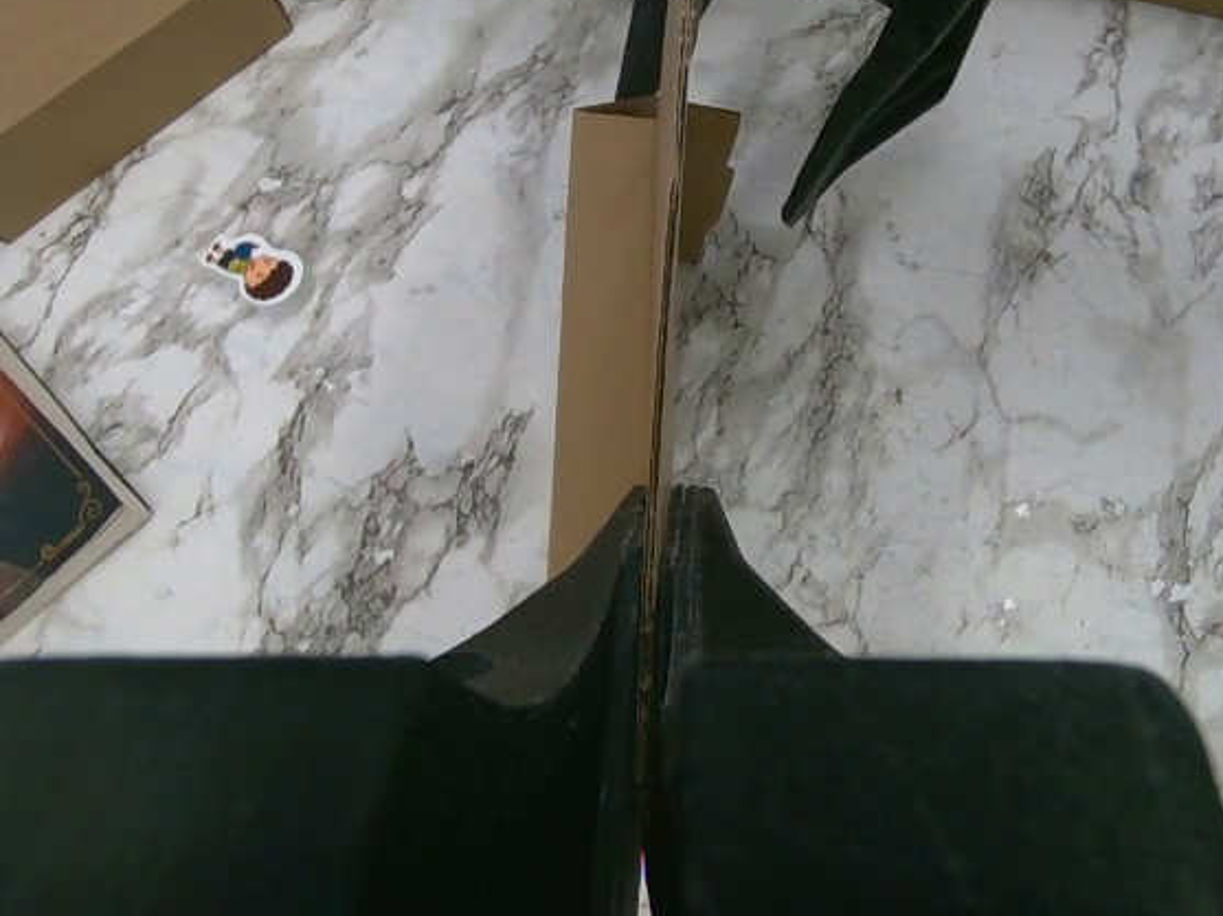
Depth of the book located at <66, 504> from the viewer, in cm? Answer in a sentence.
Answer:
Relative to the camera, the book located at <66, 504> sits at a depth of 36.5 cm.
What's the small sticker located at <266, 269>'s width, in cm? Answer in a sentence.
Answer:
Measured across, the small sticker located at <266, 269> comes to 2.6 cm.
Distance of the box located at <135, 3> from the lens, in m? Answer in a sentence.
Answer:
Measured from the camera, the box located at <135, 3> is 0.411 m away.
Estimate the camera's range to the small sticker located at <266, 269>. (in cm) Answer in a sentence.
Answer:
The camera is separated from the small sticker located at <266, 269> by 40.6 cm.
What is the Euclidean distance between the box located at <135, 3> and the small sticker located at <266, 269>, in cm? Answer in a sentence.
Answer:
The estimated distance from the small sticker located at <266, 269> to the box located at <135, 3> is 14.6 cm.
